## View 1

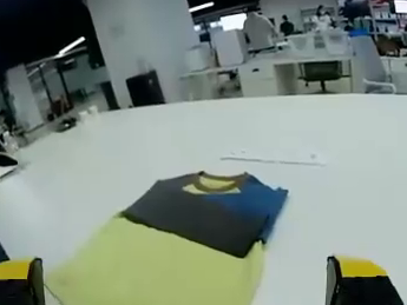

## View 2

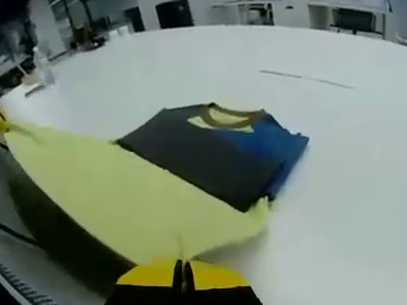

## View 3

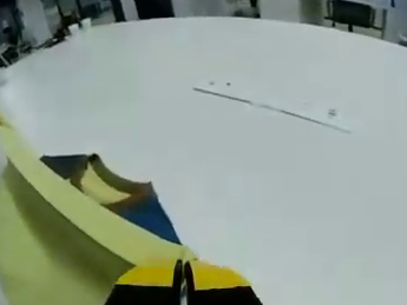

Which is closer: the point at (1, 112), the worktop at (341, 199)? worktop at (341, 199)
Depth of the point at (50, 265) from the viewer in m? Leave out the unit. 0.211
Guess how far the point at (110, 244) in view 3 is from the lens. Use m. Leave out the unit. 0.138
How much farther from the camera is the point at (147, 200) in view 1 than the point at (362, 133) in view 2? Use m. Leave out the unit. 0.184
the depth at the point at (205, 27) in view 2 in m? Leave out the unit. 1.355
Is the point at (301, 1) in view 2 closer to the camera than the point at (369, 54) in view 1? no
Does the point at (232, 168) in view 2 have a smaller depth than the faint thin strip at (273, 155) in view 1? yes
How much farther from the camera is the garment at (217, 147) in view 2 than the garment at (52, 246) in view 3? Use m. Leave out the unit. 0.191
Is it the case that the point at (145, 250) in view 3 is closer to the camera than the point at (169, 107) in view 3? yes
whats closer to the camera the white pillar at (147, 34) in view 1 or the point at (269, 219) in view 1 point at (269, 219) in view 1
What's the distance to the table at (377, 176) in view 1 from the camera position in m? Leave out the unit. 0.450
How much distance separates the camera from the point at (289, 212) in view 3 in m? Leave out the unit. 0.240
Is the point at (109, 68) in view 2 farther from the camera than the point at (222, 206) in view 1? yes
